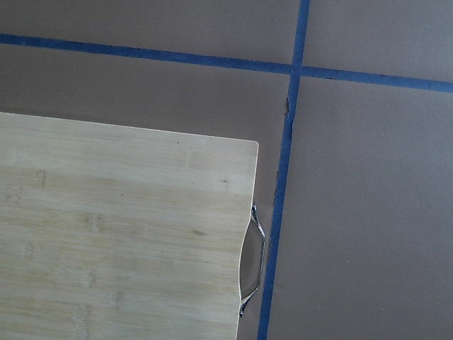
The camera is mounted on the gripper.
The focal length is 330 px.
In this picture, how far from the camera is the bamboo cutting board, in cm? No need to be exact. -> 34 cm
